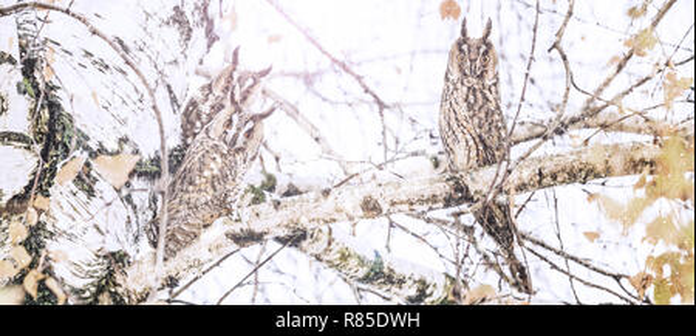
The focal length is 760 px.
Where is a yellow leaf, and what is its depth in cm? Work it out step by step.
Pixel: (116, 168)
Edges: (98, 171), (139, 158)
Span in pixels = √((139 − 98)² + (171 − 158)²) = 43 px
Physical span ≈ 5.7 cm
Distance from the camera = focal length × physical span ÷ span in pixels = 760 × 5.7 ÷ 43 = 100.7 cm
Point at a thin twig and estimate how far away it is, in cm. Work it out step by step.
Pixel: (254, 270)
Edges: (217, 302), (296, 237)
Span in pixels = √((296 − 217)² + (302 − 237)²) = 102 px
Physical span ≈ 13.2 cm
Distance from the camera = focal length × physical span ÷ span in pixels = 760 × 13.2 ÷ 102 = 98.4 cm
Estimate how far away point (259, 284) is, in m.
0.98
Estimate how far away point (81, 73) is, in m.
0.99
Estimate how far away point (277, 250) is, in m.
0.98
